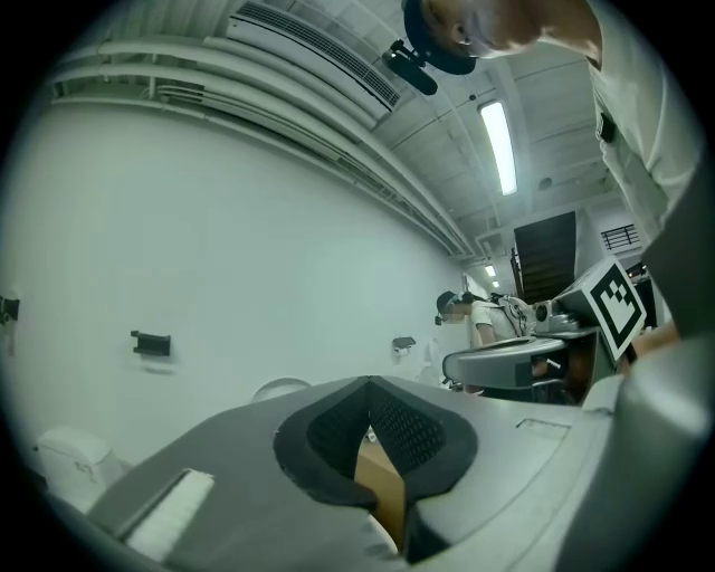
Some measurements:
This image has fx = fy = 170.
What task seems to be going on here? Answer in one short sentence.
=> People with head-mounted gear seem to be working with hand-held grippers in a room with toilets, but the exact task isn't clear.
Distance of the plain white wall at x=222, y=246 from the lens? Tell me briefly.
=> The plain white wall at x=222, y=246 sits about 29 inches away.
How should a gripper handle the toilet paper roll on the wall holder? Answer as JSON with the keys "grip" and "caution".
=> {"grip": "pinch the loose end of the paper gently", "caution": "pull slowly so the paper doesn't tear or unroll too far"}
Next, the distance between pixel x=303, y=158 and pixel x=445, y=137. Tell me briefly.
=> 54 inches
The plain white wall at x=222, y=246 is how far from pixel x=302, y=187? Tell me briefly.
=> ~29 inches
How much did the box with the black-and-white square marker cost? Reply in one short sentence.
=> I can't tell what the marked box cost from a photo.
